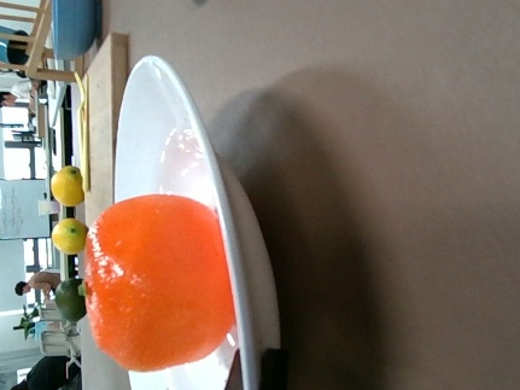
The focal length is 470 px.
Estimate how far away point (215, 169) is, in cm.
14.2
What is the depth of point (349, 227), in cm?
15.2
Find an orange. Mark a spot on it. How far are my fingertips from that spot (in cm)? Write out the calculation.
Where the fingertips would meet: at (264, 378), depth: about 16.4 cm
Orange: at (159, 297), depth: about 16.8 cm
Ahead = object depth - fingertip depth = 16.8 - 16.4 = 0.4 cm
Right of the fingertips: about -3.8 cm
Down from the fingertips: about -2.8 cm
Straight-line distance = sqrt(ahead^2 + right^2 + down^2) = sqrt(0.4^2 + (-3.8)^2 + (-2.8)^2) = 4.7 cm
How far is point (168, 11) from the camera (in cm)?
34.2
